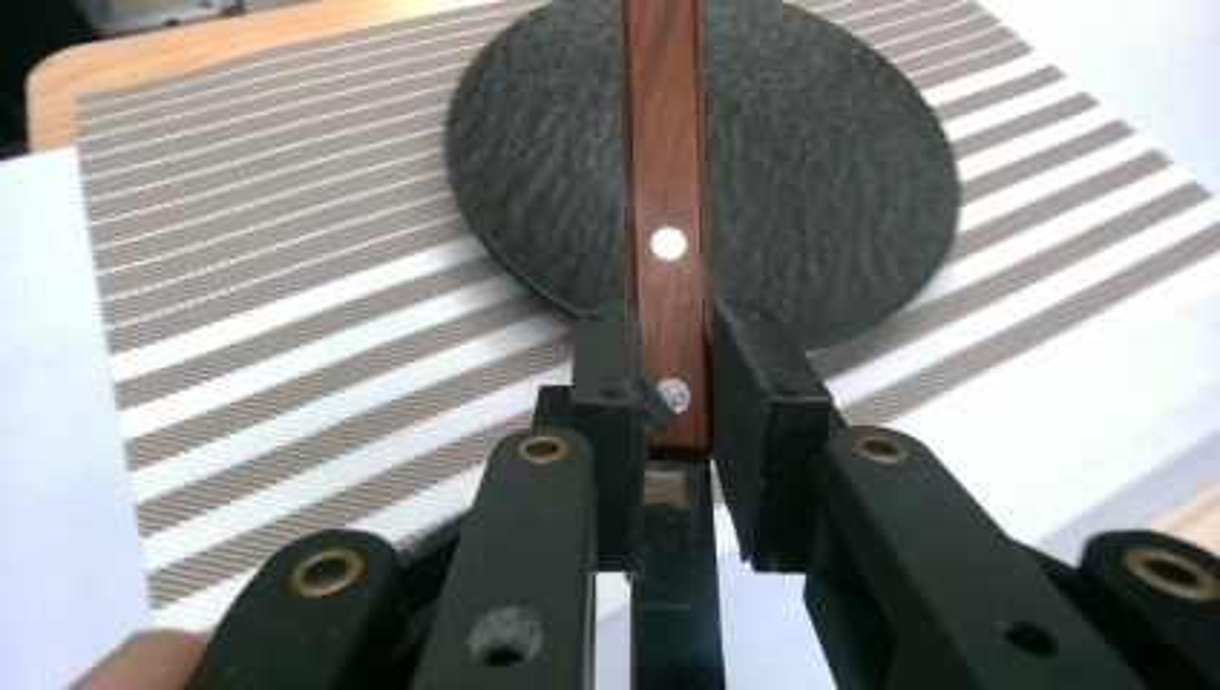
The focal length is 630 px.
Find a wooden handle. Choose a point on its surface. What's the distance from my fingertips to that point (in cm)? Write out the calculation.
Where the fingertips would meet: pixel (665, 356), depth ~ 11.2 cm
Wooden handle: pixel (663, 188), depth ~ 10.3 cm
Forward = object depth - fingertip depth = 10.3 - 11.2 = -0.9 cm
Right of the fingertips ~ -0.1 cm
Down from the fingertips ~ -2.8 cm
Total distance = sqrt(forward**2 + right**2 + down**2) = sqrt((-0.9)**2 + (-0.1)**2 + (-2.8)**2) = 2.9 cm
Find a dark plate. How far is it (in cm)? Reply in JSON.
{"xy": [807, 159], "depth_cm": 26.7}
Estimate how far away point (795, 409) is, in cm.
7.5
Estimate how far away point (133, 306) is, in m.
0.22
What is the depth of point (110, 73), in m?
0.31
